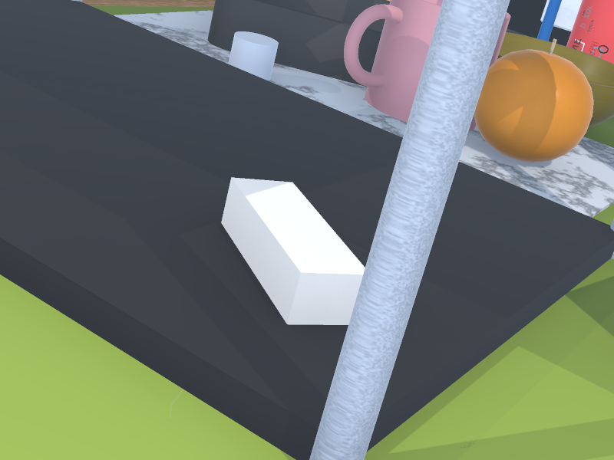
<question>What's the front-to-back distance from the point at x=183, y=365 to the point at x=375, y=23, relative to the camera? A rough figure will do. Spell it out.</question>
<answer>Fifty-six centimetres.</answer>
<question>What's the front-to-back distance from the point at x=463, y=24 to the cap located at x=253, y=54, relative to the camera? A rough figure will do. Spell it out.</question>
<answer>Forty-five centimetres.</answer>
<question>What's the front-to-back distance from the point at x=171, y=208 to the point at x=345, y=51, relative to the camera? A rough figure will do. Spell it out.</question>
<answer>Twenty-four centimetres.</answer>
<question>What's the front-to-back distance from the block located at x=292, y=251 to the tray located at x=301, y=31, relative to the camera? A rough figure will do. Spell it out.</question>
<answer>Thirty-eight centimetres.</answer>
